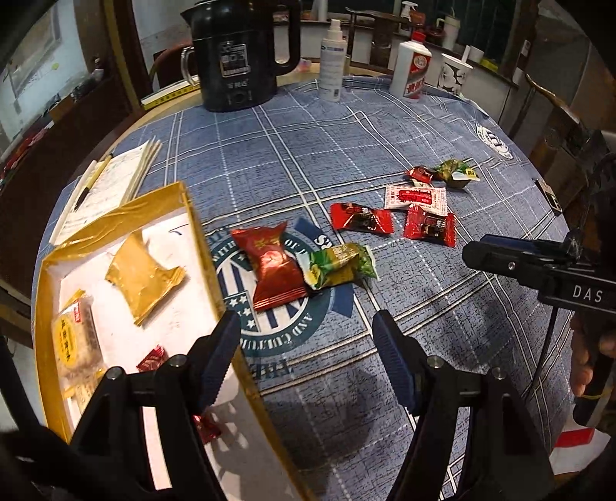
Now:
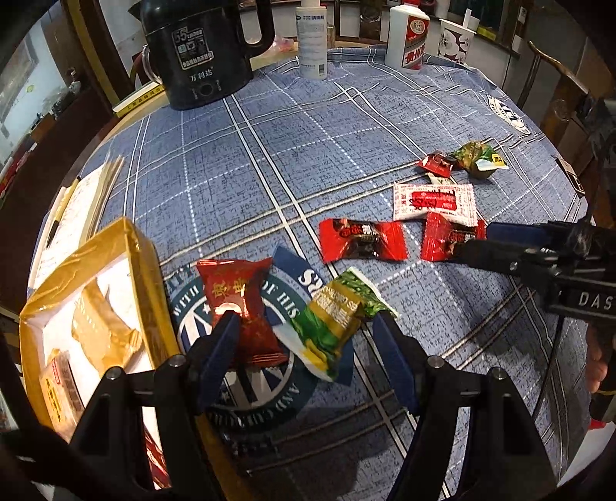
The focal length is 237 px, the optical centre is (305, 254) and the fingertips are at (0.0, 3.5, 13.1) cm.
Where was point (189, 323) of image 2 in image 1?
[226, 267]
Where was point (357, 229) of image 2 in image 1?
[359, 209]
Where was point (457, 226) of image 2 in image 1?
[431, 214]
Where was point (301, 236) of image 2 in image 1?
[317, 213]
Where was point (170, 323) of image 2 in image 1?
[212, 264]
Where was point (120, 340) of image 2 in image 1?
[164, 274]
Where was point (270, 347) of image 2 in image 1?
[291, 286]
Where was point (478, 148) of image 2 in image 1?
[455, 164]
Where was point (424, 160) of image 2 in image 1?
[411, 171]
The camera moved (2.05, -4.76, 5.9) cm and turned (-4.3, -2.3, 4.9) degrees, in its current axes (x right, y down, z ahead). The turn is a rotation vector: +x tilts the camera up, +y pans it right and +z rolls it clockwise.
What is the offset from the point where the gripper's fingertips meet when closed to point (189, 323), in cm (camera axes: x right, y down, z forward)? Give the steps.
Match in image 1: (226, 267)
Lens distortion: too large to triangulate
Depth by eye ≈ 15.1 cm
Right of the camera ≈ -8.4 cm
Down from the camera ≈ 5.0 cm
Offset = (right, down, depth) - fingertips = (-8.4, 5.0, 15.1) - (0.0, 3.5, 13.1) = (-8.4, 1.5, 2.0) cm
Between the fingers? no
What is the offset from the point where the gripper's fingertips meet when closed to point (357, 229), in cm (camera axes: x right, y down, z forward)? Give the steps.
Match in image 1: (359, 209)
Lens distortion: small
With the camera's turn undone = (359, 209) rotated by (4.3, 2.3, -4.9) degrees = (365, 185)
Disparity in y = 185 - 229 = -44 px
Pixels from centre = 185 - 254 = -69 px
Depth = (focal length × move down - pixels from centre × move ahead) / disparity = (237 × (-4.76) - (-69) × 5.9) / (-44) = (-1128.12 - (-407.1)) / (-44) = -721.02 / (-44) = 16.4 cm
Right of the camera = (x - centre x) × depth / focal length = (357 - 305) × 16.4 / 237 = 3.6 cm
Down from the camera = (y - centre y) × depth / focal length = (229 - 254) × 16.4 / 237 = -1.7 cm
Offset = (right, down, depth) - fingertips = (3.6, -1.7, 16.4) - (0.0, 3.5, 13.1) = (3.6, -5.2, 3.3) cm
Between the fingers? no
